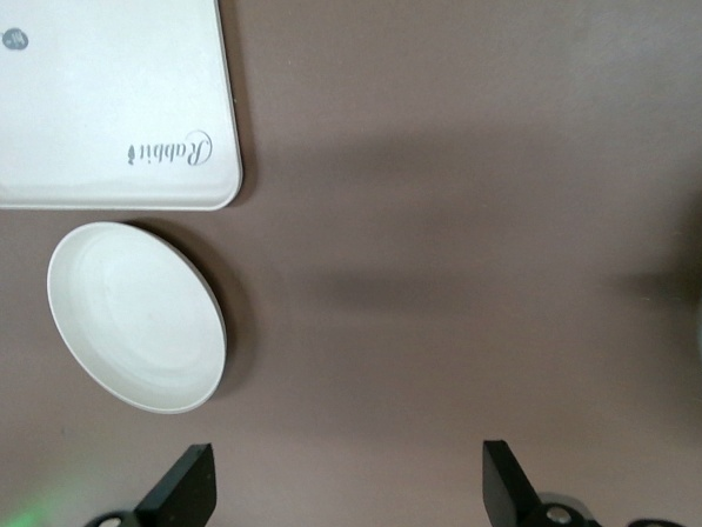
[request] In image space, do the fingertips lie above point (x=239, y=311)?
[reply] no
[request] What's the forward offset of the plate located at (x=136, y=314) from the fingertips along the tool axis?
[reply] around 296 millimeters
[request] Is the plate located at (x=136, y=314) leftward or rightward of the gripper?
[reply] left
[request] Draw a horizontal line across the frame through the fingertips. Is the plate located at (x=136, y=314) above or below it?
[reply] above
